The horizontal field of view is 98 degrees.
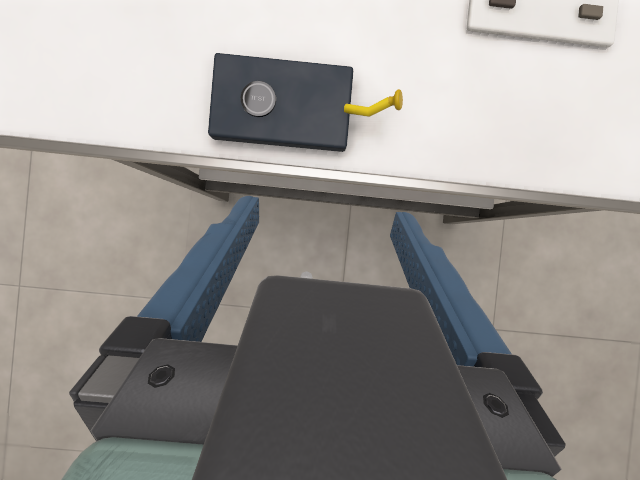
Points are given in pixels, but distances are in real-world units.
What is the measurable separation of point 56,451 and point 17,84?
1368 millimetres

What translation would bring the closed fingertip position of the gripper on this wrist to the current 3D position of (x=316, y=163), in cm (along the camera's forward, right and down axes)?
(16.6, -0.8, -7.8)

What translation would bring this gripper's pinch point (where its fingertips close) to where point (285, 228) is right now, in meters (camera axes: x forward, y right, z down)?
(0.884, -0.135, -0.030)

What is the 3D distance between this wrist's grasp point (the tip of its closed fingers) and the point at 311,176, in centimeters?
17.3

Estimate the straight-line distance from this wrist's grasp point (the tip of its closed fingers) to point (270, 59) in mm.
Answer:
248

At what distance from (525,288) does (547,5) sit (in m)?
1.028

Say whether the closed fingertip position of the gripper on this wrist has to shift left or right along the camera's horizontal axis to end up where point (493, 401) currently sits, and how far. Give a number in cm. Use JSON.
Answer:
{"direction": "right", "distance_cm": 3.2}

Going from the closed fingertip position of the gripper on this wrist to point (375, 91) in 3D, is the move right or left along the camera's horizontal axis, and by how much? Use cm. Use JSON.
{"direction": "right", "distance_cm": 6.3}

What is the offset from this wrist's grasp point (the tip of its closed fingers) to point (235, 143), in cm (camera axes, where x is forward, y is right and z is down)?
(16.3, -10.5, -10.2)

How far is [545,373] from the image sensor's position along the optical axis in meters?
1.082

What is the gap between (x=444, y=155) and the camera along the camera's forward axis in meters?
0.338

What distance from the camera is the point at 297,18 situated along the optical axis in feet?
1.088

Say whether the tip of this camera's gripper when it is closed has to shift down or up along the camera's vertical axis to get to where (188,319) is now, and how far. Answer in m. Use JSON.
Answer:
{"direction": "down", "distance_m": 0.037}

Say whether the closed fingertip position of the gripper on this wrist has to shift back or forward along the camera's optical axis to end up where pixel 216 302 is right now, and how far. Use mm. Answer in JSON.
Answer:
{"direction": "back", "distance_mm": 65}

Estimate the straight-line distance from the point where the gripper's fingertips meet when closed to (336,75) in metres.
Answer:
0.228

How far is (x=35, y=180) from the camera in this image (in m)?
1.028

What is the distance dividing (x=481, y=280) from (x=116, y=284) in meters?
1.391

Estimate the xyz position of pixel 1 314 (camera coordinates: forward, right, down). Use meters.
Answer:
(1.030, -1.186, 0.277)

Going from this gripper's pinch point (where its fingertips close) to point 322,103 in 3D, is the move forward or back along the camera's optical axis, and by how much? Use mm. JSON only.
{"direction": "forward", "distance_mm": 147}

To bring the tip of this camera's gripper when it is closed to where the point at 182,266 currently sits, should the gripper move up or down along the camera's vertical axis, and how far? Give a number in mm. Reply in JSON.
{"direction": "down", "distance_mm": 24}
